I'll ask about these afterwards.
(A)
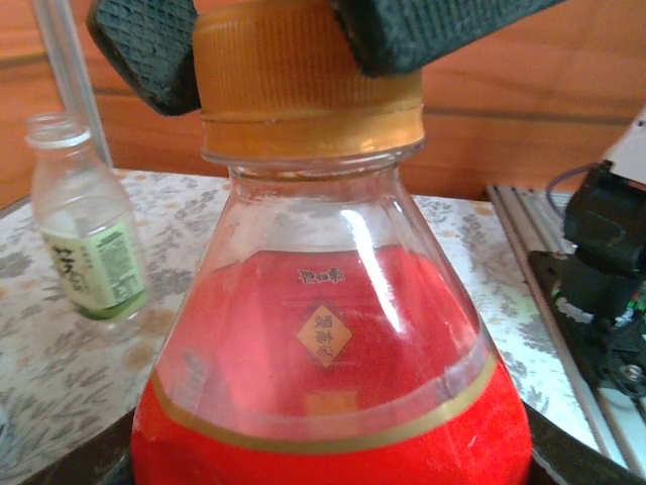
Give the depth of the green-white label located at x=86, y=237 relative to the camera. 302 mm
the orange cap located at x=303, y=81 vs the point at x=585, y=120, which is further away The point at x=585, y=120
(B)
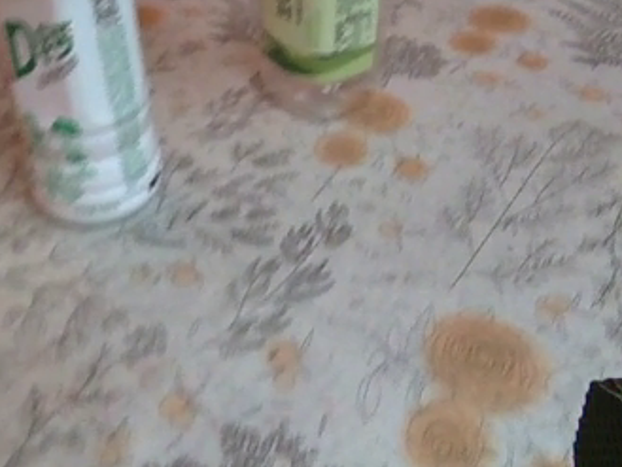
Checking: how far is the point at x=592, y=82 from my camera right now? 456 mm
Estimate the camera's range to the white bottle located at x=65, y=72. 283 mm
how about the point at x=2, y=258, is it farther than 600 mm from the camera Nope
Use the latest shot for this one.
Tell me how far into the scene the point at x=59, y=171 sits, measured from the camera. 320 mm
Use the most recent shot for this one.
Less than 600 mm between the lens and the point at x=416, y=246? Yep
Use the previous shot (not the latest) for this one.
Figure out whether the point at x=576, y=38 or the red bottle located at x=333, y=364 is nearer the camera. The red bottle located at x=333, y=364
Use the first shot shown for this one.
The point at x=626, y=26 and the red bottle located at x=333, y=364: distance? 698 mm
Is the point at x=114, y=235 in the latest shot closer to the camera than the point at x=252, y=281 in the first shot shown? Nope
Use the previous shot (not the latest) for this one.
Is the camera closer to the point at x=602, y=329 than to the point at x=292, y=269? Nope
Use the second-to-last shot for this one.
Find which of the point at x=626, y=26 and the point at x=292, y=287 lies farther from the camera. The point at x=626, y=26
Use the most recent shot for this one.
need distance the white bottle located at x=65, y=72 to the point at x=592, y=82 317 mm
